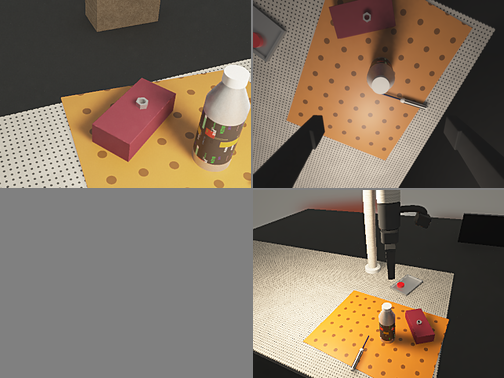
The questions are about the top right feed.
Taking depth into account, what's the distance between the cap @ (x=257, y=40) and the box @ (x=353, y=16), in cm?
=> My estimate is 24.7cm.
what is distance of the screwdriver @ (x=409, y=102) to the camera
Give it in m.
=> Looks like 0.421m.
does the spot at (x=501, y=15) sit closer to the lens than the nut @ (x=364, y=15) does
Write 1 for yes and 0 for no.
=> 0
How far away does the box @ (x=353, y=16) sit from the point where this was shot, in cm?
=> Maybe 32.8cm.
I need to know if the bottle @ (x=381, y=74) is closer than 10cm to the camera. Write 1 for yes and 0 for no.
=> 0
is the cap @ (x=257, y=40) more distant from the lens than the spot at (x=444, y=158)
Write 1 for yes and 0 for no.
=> 0
